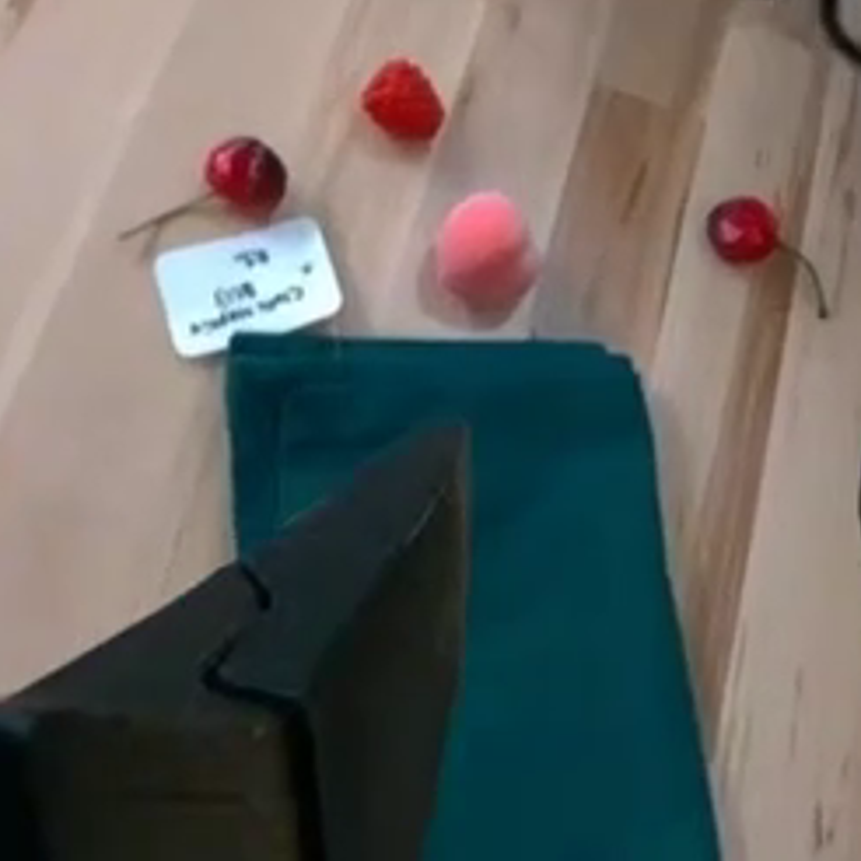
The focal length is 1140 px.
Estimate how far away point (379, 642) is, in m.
0.072
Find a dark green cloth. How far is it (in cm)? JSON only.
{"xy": [572, 820], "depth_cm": 31.1}
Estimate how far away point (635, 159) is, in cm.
40.0
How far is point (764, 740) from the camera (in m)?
0.343
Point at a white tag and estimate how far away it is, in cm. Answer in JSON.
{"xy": [246, 285], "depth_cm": 34.2}
